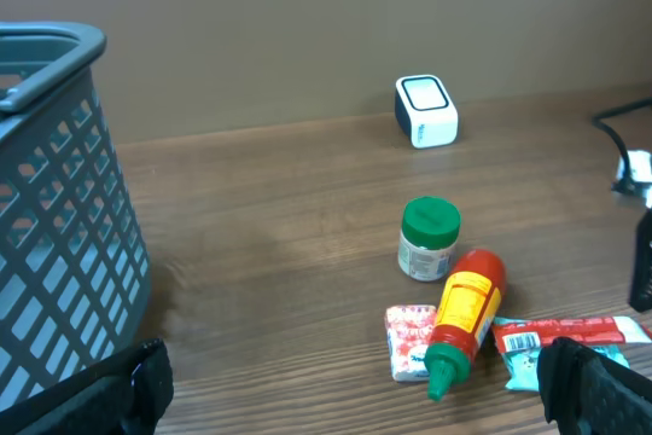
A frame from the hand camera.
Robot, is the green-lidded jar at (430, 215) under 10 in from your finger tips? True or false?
False.
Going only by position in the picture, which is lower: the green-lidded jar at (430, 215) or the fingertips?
The fingertips.
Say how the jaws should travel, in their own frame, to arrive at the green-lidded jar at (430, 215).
3.1 in right, then 4.8 in down, then 13.2 in forward.
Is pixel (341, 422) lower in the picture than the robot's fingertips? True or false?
True.
